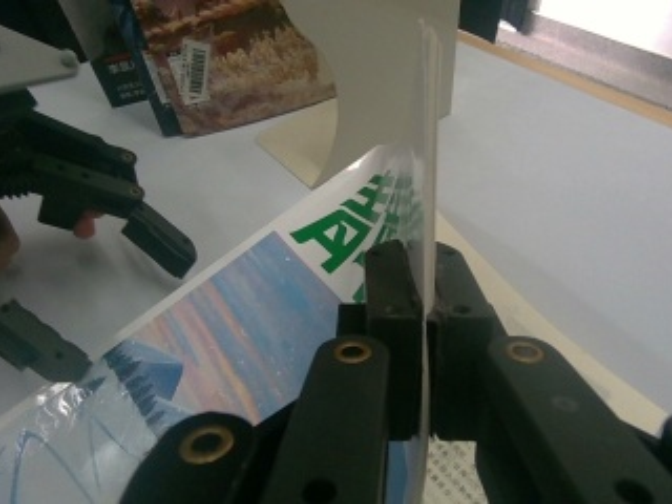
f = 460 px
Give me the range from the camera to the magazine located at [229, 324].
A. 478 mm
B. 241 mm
B
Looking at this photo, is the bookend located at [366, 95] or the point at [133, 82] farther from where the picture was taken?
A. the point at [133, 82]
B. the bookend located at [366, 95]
A
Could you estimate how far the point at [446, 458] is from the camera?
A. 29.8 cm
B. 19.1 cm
B
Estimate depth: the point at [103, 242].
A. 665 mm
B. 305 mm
B
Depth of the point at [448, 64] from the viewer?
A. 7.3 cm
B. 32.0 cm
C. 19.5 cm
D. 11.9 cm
B
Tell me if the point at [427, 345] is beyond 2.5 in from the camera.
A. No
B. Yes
B
